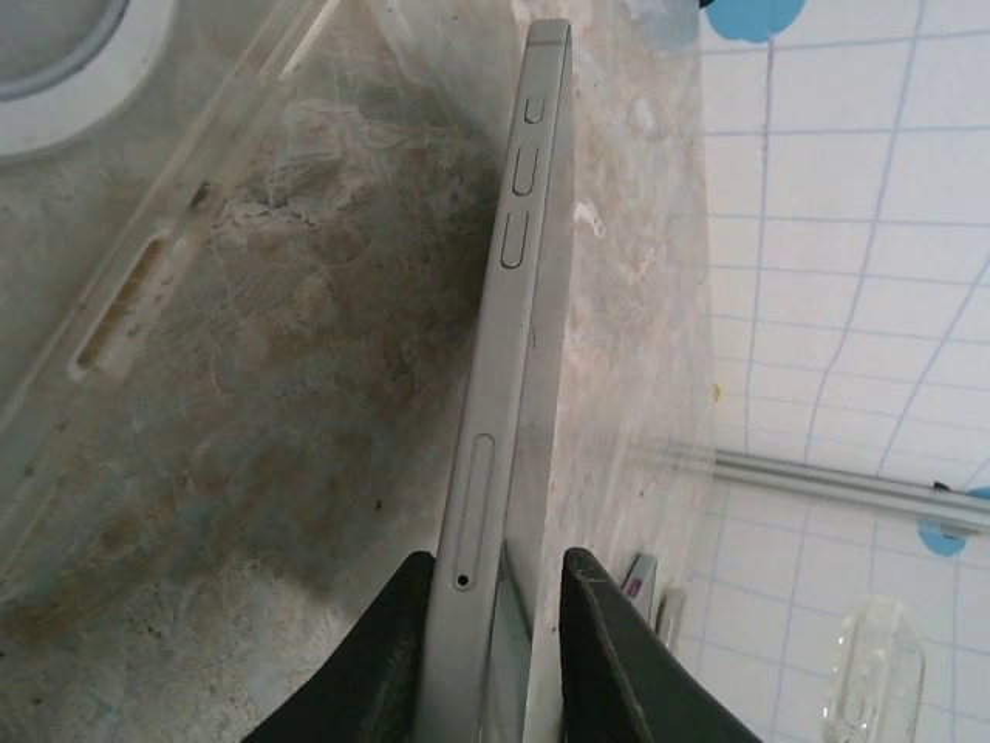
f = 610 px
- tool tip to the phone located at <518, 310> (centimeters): 4.3
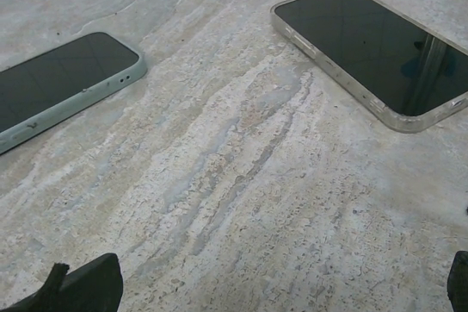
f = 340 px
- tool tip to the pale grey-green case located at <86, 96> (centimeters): 17.8
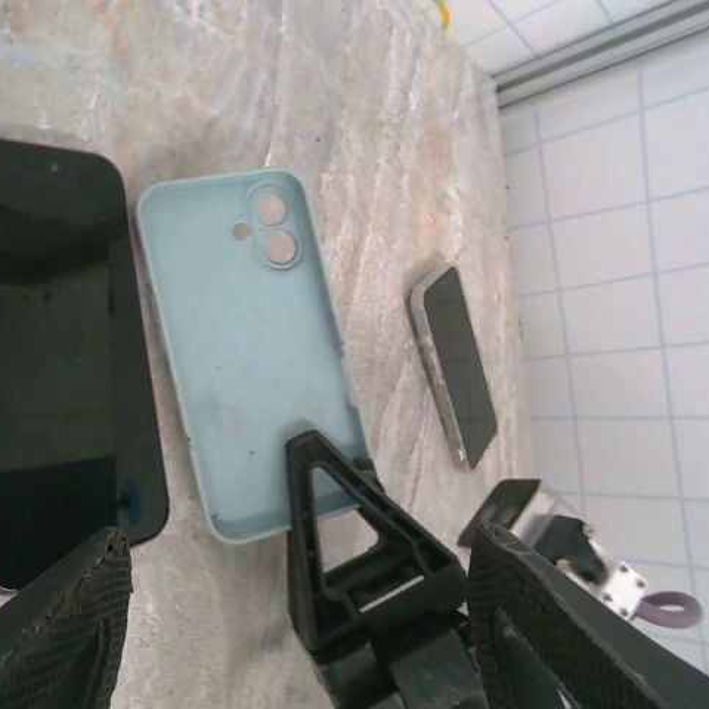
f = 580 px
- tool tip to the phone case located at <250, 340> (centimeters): 15.8
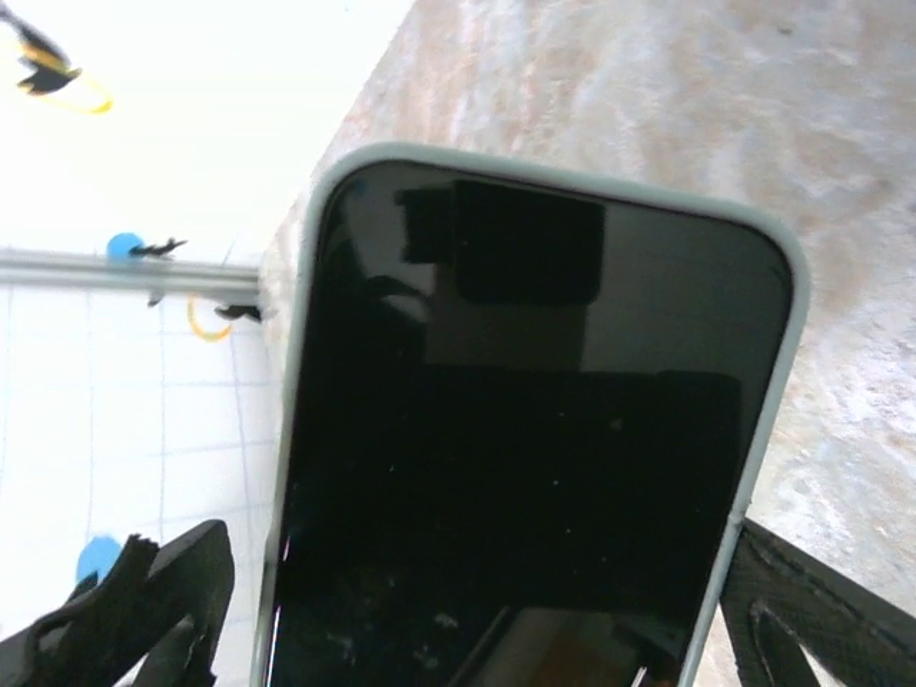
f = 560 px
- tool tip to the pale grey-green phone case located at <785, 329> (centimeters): 5.9
